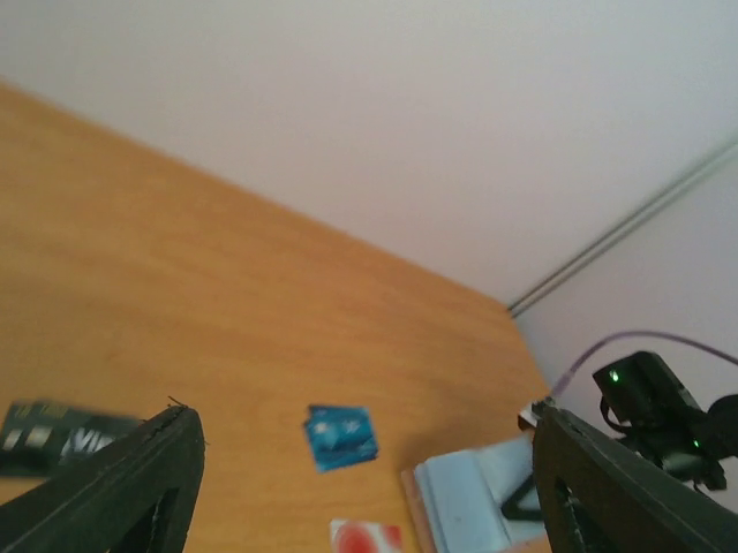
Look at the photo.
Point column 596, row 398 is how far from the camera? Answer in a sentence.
Point column 596, row 398 sits about 0.856 m away.
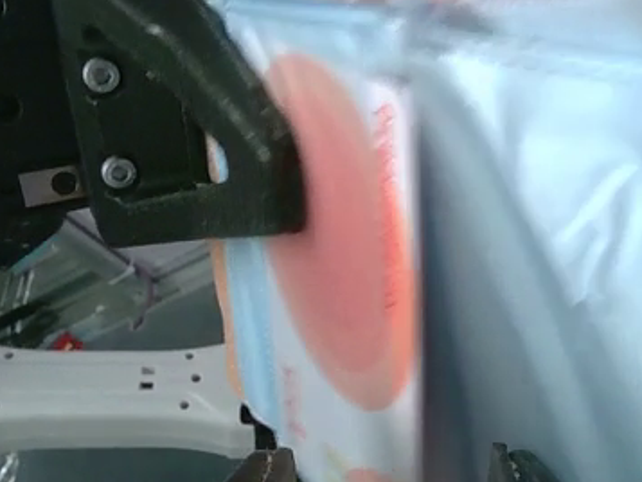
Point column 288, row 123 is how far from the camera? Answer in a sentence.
Point column 288, row 123 sits about 0.099 m away.
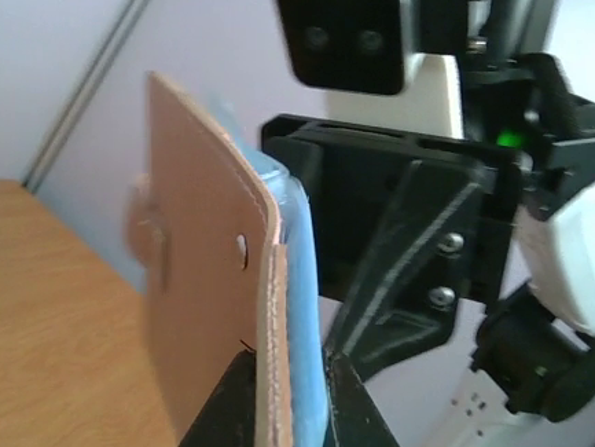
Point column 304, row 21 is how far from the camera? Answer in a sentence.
Point column 304, row 21 sits about 0.168 m away.
